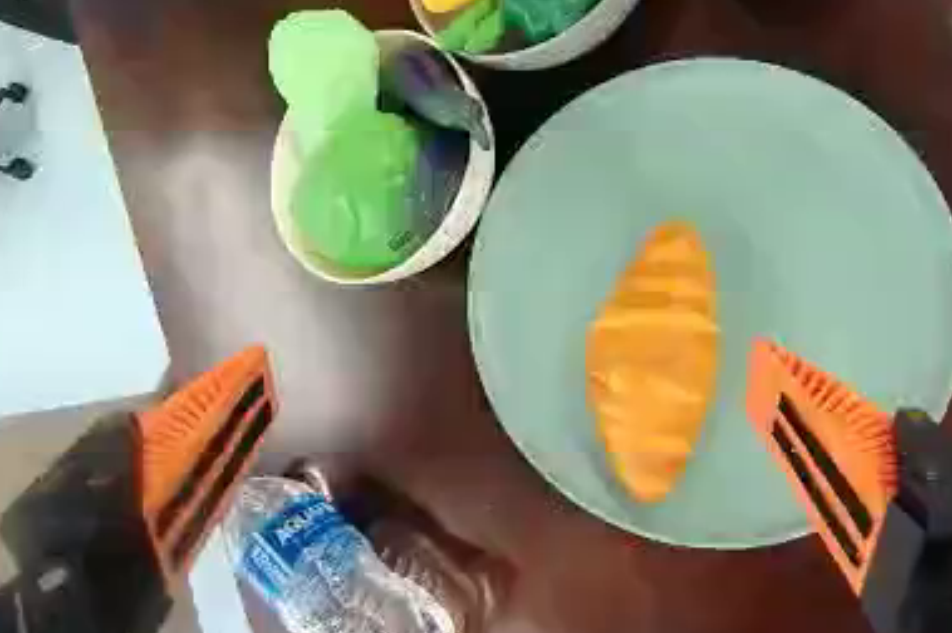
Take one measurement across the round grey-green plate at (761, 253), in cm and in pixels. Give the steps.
Physical size ≈ 25.3 cm
Edges: (525, 455), (898, 137)
Size in the image = √((898 − 525)² + (455 − 137)²) = 490 px
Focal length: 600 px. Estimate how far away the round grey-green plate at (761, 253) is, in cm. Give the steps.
Depth = focal length × physical size / size in the image = 600 × 25.3 / 490 = 31.0 cm
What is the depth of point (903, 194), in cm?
28.0
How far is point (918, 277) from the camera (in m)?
0.273
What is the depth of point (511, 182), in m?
0.378
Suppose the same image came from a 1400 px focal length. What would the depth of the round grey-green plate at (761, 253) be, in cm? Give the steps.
Depth = focal length × physical size / size in the image = 1400 × 25.3 / 490 = 72.3 cm
